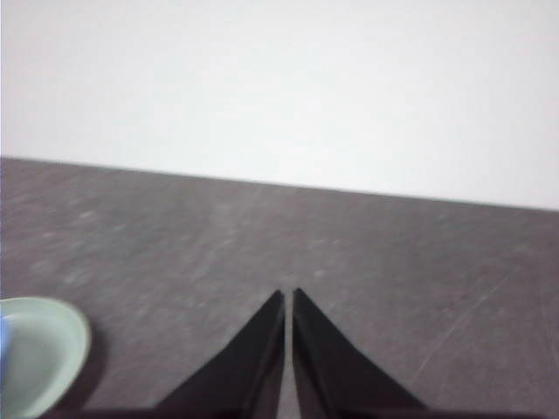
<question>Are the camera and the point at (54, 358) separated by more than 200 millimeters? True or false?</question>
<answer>true</answer>
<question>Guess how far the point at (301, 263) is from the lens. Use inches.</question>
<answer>about 22.6 inches</answer>
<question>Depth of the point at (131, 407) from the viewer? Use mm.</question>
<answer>about 358 millimeters</answer>
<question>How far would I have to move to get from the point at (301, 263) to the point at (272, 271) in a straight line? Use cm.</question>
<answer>about 4.8 centimeters</answer>
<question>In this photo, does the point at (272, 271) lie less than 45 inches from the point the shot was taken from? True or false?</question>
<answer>true</answer>
